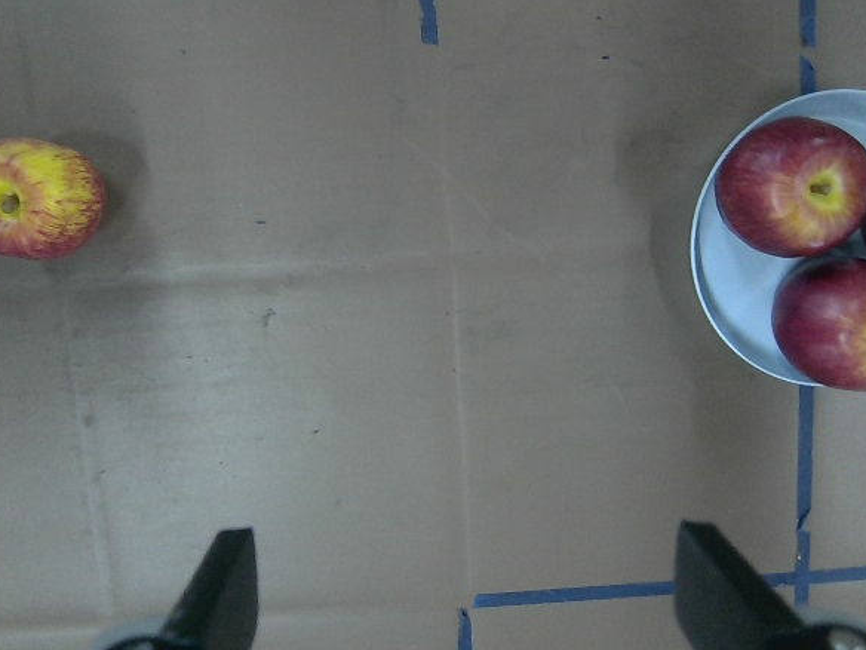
Suppose a robot must pull the plate at x=739, y=278, not push it, so it lines up with the image centre. Which side of the plate at x=739, y=278 should the gripper hold, right or left? Answer in JSON.

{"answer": "left"}

Turn this photo upside down. Is the apple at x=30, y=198 then to the right or left of the gripper? Answer in JSON.

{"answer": "right"}

